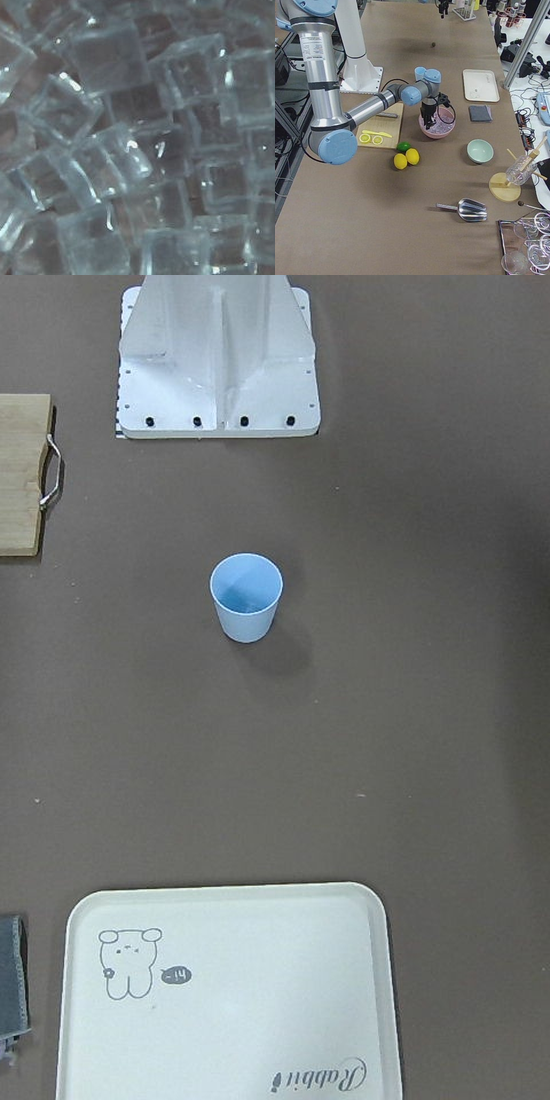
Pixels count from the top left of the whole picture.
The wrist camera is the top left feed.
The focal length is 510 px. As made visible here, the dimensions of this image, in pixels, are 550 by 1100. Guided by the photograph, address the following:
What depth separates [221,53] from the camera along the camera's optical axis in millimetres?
177

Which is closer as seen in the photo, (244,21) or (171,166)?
(244,21)

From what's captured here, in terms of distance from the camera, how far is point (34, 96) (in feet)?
0.615

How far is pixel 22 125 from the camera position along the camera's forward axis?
0.624 feet

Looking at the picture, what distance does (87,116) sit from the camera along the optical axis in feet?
0.604

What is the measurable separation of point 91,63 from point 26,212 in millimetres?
57

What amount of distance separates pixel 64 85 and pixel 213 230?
3.02 inches

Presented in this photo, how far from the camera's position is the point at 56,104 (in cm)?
18.6

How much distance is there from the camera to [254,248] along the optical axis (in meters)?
0.184

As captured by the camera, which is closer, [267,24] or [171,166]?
[267,24]

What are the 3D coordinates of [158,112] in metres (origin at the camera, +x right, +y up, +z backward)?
(0.008, 0.009, -0.186)

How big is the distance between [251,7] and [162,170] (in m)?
0.068

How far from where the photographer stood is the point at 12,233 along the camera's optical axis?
0.179 meters

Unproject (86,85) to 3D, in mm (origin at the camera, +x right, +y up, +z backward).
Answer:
(-18, 18, -183)

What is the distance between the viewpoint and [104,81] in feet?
0.597

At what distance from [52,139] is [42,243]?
0.122 ft
